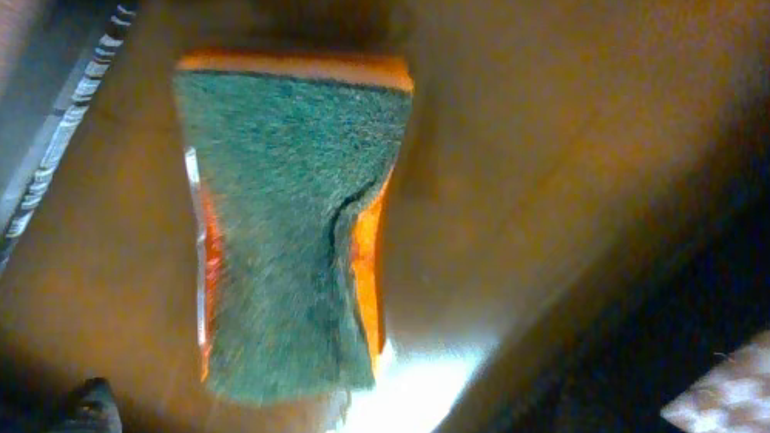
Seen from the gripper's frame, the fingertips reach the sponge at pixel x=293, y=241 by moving twelve millimetres to the left, nine millimetres up and fifty millimetres forward.
